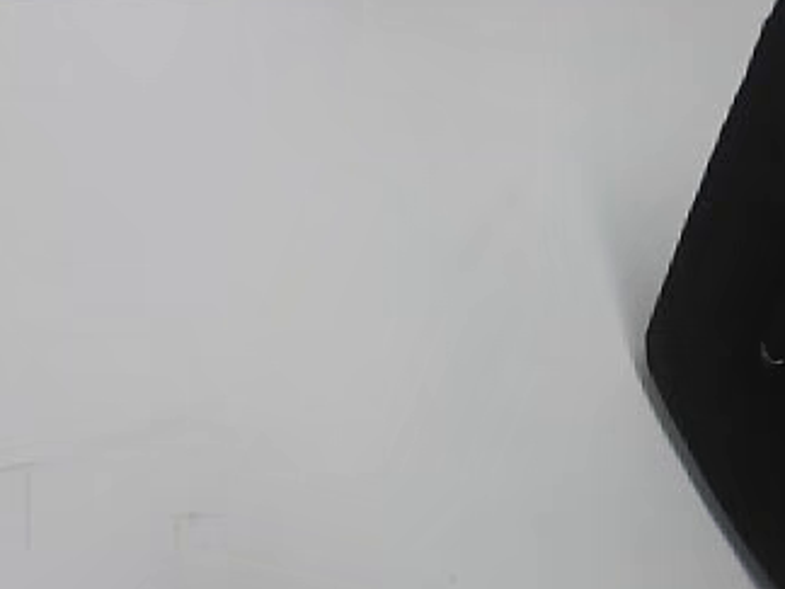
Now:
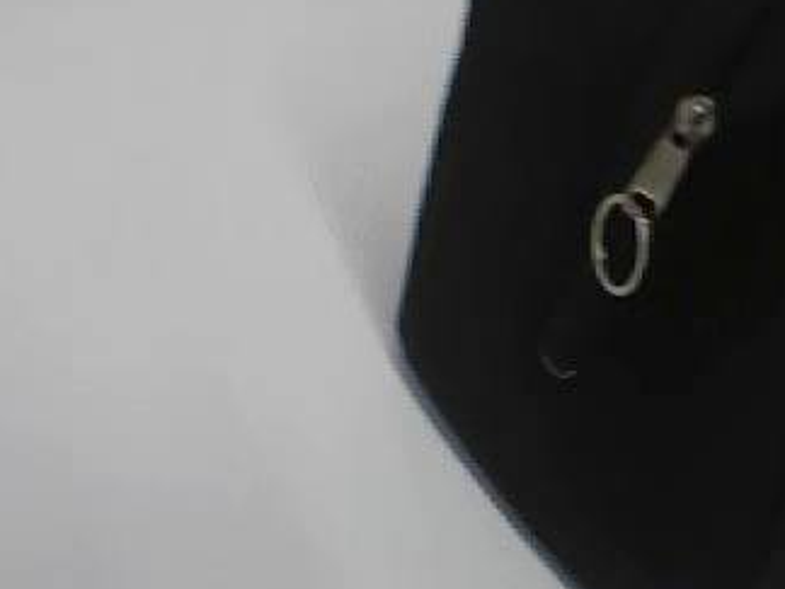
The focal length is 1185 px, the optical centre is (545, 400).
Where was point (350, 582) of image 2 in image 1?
[568, 510]
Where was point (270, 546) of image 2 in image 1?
[514, 469]
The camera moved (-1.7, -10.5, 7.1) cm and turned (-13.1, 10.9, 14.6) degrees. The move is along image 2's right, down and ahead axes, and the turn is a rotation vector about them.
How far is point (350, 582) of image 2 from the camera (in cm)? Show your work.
Same point in image 1: (568, 510)
Lens distortion: small
With the camera's turn undone = (568, 510) rotated by (13.1, -10.9, -14.6) degrees = (334, 259)
Parallax in y = 259 − 582 = -323 px
Pixels from centre = 259 − 400 = -141 px
Depth = (focal length × move down − pixels from centre × move ahead) / parallax = (1185 × (-10.5) − (-141) × 7.1) / (-323) = (-12442.5 − (-1001.1)) / (-323) = -11441.4 / (-323) = 35.4 cm
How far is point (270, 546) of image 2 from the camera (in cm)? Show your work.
Same point in image 1: (514, 469)
Lens distortion: small
With the camera's turn undone = (514, 469) rotated by (13.1, -10.9, -14.6) degrees = (268, 232)
Parallax in y = 232 − 546 = -314 px
Pixels from centre = 232 − 400 = -168 px
Depth = (focal length × move down − pixels from centre × move ahead) / parallax = (1185 × (-10.5) − (-168) × 7.1) / (-314) = (-12442.5 − (-1192.8)) / (-314) = -11249.7 / (-314) = 35.8 cm
